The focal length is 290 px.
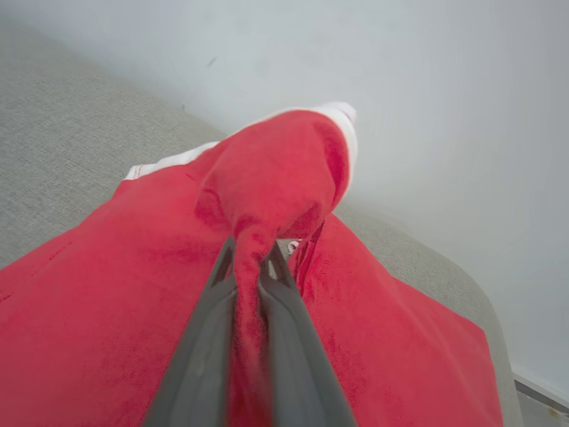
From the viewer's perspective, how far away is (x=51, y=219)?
0.177 m

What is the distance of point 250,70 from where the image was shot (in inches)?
16.23

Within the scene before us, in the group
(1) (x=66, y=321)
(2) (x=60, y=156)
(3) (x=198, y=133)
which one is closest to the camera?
(1) (x=66, y=321)

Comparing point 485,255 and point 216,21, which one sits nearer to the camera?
point 216,21

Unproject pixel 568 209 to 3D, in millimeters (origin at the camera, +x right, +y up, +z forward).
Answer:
(383, 6, 406)

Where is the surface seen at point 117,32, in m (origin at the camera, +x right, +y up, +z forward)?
(-0.246, 0.268, 0.424)

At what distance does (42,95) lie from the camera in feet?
0.806

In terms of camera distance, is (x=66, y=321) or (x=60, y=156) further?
(x=60, y=156)

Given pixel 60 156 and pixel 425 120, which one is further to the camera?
pixel 425 120

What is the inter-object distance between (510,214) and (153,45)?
0.572m

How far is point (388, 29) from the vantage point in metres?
0.346

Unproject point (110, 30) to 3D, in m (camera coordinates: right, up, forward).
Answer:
(-0.258, 0.272, 0.425)

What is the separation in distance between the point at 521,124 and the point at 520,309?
0.361 meters

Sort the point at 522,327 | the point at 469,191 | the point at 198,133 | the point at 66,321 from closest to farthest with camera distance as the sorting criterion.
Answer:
the point at 66,321 < the point at 198,133 < the point at 469,191 < the point at 522,327

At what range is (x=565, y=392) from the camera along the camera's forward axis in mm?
639

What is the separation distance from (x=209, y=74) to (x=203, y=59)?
0.069 feet

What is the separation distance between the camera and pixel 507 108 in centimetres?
36.0

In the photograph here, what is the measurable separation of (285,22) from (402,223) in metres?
0.341

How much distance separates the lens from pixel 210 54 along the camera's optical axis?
0.413 metres

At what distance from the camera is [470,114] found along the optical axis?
37.5 cm

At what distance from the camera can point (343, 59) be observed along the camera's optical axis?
37.6 centimetres

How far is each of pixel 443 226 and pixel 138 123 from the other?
1.490ft

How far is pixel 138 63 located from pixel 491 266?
0.657 m
